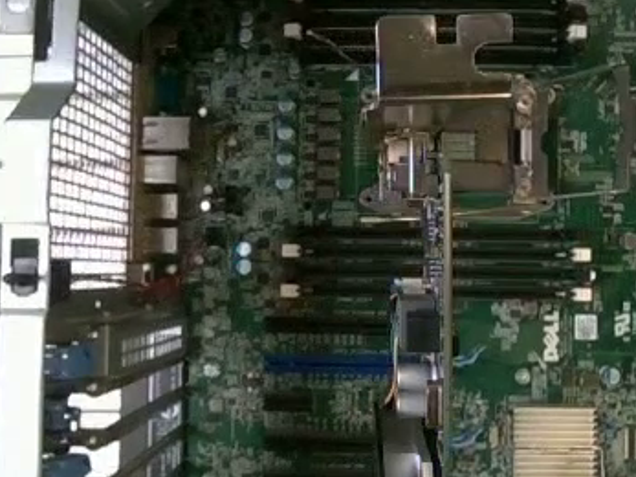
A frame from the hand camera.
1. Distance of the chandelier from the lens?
I can't spot any chandelier.
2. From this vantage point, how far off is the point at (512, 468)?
The point at (512, 468) lies at roughly 36.9 centimetres from the camera.
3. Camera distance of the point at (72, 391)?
Looking through the camera, the point at (72, 391) is about 27.3 centimetres away.
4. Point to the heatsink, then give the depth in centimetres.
(565, 450), 35.8 centimetres
